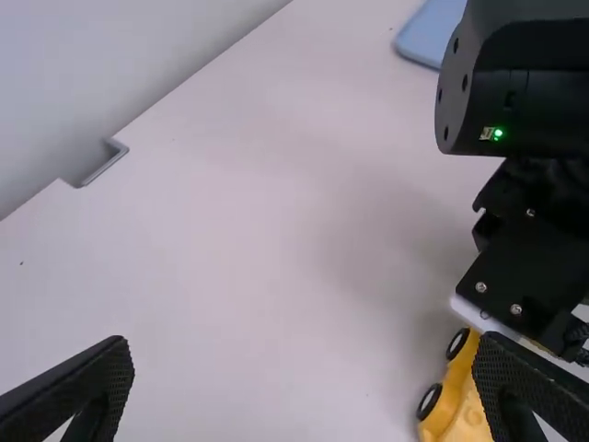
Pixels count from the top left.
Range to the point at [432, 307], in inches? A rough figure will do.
12
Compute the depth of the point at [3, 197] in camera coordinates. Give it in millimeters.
336
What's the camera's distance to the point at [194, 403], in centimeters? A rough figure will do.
25
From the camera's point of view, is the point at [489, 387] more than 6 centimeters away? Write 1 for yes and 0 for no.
1
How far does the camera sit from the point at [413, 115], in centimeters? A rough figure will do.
42
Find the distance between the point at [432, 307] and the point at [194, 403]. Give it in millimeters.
195
